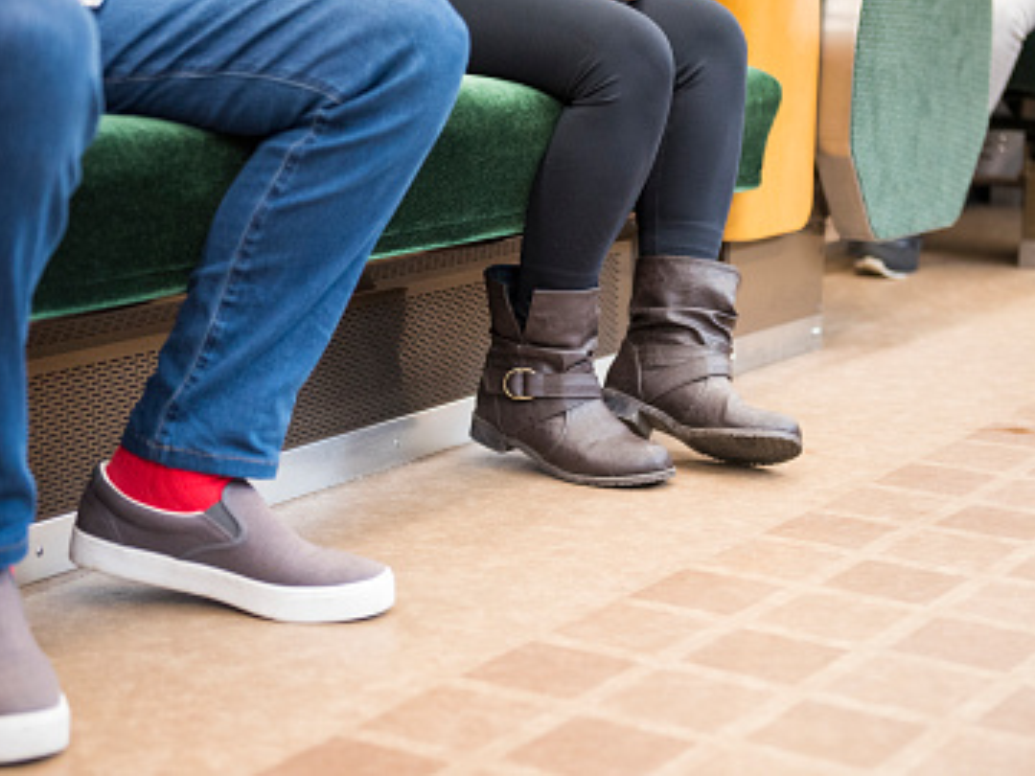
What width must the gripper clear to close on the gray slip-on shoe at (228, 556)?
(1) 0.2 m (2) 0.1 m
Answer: 2
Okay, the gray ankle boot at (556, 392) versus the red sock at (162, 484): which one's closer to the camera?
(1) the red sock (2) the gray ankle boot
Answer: 1
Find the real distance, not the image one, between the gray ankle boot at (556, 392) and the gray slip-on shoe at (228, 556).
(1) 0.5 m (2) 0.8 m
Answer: 1
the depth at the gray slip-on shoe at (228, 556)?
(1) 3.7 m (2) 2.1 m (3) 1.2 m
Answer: 2
